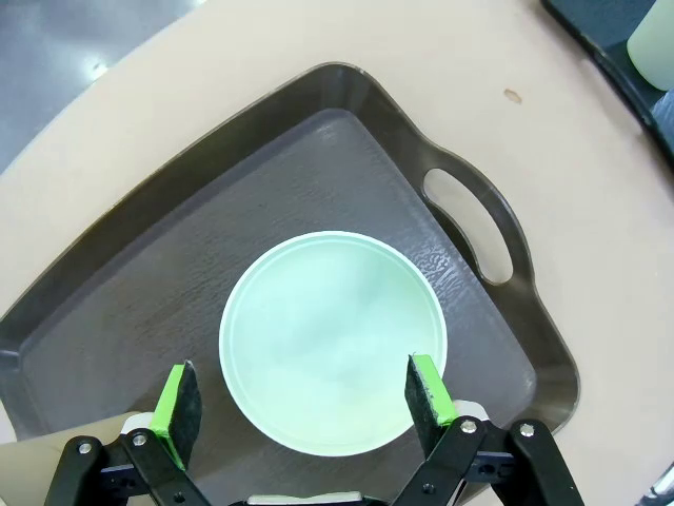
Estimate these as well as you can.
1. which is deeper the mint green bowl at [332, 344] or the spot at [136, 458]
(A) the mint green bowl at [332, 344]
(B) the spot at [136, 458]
A
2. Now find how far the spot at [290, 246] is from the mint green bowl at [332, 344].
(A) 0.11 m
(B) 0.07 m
B
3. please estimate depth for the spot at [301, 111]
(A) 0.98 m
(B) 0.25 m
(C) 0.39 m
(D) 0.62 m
B
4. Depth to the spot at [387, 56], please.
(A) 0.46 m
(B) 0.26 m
B
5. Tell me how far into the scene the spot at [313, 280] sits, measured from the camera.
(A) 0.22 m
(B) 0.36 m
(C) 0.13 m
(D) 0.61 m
A
